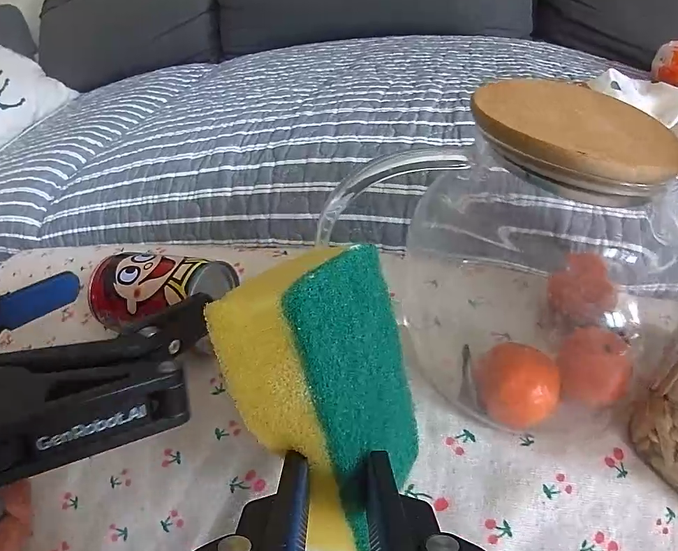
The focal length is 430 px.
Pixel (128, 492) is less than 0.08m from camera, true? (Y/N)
N.

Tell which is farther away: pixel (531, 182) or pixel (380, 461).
Pixel (531, 182) is the farther one.

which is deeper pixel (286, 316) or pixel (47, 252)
Pixel (47, 252) is more distant.

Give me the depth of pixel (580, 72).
It's 0.431m away.

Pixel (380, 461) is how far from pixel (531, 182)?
It's about 0.102m.

